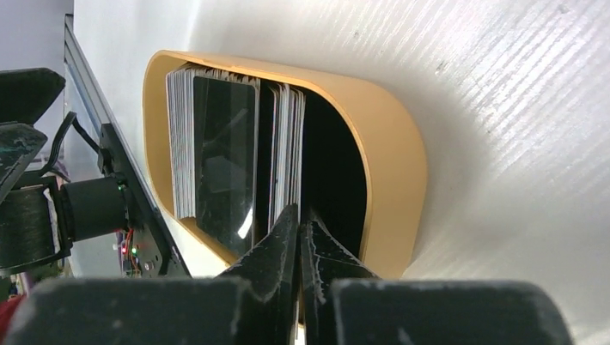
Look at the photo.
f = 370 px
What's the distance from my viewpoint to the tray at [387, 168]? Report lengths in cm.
Estimated at 12.1 cm.
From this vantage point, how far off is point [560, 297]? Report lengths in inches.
4.6 in from the camera.
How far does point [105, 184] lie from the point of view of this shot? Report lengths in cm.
The depth is 39.1 cm.
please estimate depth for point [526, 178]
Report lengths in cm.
Roughly 12.0 cm.
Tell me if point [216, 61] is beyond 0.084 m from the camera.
Yep
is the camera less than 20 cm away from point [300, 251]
Yep
